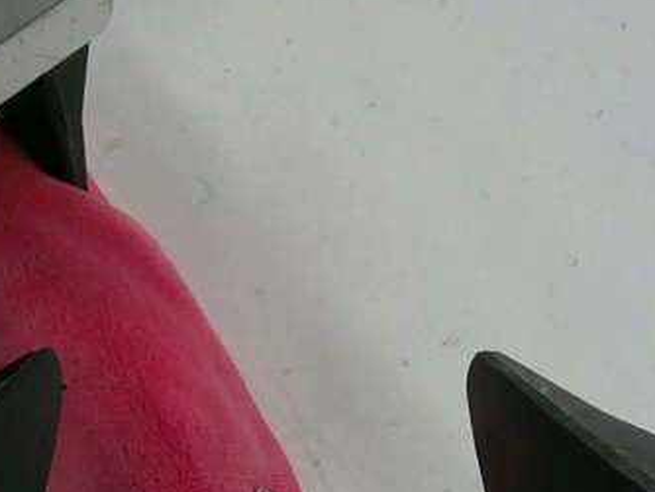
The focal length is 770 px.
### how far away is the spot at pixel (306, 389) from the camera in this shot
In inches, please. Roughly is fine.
Somewhere near 10 inches.

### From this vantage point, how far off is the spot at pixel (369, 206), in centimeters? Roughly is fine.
Looks like 30 centimeters.

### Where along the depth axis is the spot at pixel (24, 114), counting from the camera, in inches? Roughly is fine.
8 inches, roughly.

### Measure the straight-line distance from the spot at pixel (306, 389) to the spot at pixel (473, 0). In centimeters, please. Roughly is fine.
Around 20 centimeters.

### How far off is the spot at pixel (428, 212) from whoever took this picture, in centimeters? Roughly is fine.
Looks like 30 centimeters.

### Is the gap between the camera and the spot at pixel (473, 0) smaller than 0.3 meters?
Nope.

